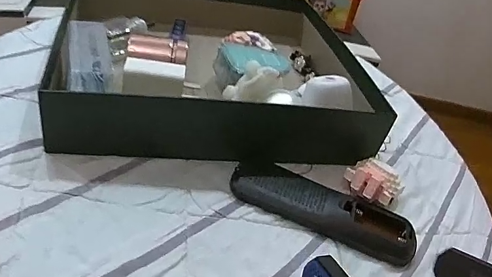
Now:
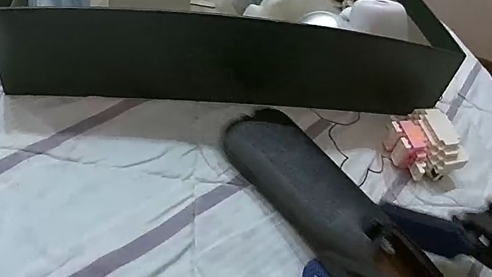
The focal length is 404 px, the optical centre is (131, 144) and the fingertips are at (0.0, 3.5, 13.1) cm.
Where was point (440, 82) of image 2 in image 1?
[378, 139]
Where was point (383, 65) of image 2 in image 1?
[329, 130]
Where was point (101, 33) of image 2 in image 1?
[118, 111]
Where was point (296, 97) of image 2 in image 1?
[263, 154]
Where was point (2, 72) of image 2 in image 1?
[46, 137]
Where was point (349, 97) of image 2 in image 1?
[304, 153]
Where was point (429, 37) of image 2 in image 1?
[372, 104]
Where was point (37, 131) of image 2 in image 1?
[73, 180]
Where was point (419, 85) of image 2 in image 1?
[360, 142]
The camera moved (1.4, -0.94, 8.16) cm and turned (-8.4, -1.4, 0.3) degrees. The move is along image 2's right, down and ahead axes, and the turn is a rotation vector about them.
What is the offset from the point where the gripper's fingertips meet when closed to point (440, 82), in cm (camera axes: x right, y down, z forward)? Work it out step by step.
Same point in image 1: (378, 139)
Lens distortion: too large to triangulate
Depth: about 19.7 cm
Right of the camera: about 19.5 cm
Down from the camera: about -3.9 cm
Offset = (right, down, depth) - fingertips = (19.5, -3.9, 19.7) - (0.0, 3.5, 13.1) = (19.5, -7.4, 6.6) cm
Is that point where the fingertips would close? no
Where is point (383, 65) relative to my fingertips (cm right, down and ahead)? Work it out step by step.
Same point in image 1: (329, 130)
Lens distortion: too large to triangulate
Depth: about 19.1 cm
Right of the camera: about 14.1 cm
Down from the camera: about -4.4 cm
Offset = (right, down, depth) - fingertips = (14.1, -4.4, 19.1) - (0.0, 3.5, 13.1) = (14.1, -7.9, 6.0) cm
Is that point where the fingertips would close? no
